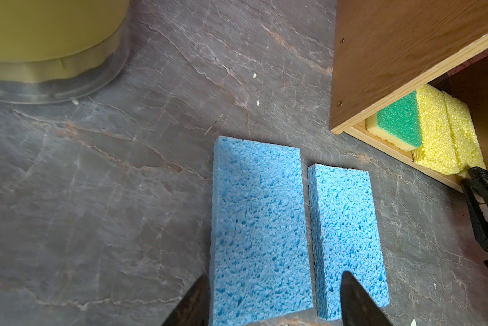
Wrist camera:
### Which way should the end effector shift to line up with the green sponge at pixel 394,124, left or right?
Right

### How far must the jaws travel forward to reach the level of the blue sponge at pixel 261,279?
Roughly 0.045 metres

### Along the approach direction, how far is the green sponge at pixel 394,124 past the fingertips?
Roughly 0.180 metres

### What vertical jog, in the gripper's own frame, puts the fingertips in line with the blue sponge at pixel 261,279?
0.056 metres down

